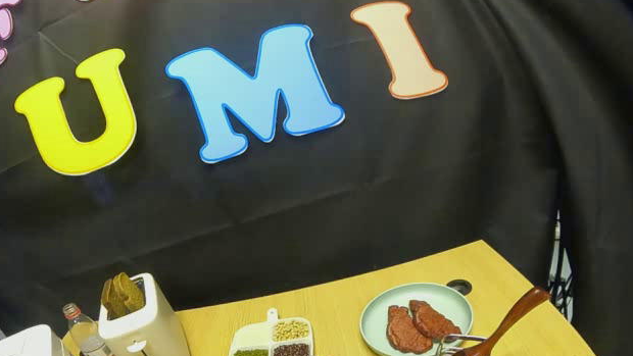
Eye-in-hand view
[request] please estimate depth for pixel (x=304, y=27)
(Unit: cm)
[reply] 73.7
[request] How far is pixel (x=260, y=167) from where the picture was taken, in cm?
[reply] 75.5
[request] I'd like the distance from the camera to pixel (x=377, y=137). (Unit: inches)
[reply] 31.6
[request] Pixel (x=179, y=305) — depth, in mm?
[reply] 753
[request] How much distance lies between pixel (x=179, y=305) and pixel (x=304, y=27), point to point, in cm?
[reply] 86.9
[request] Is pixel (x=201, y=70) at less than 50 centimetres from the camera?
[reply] No.
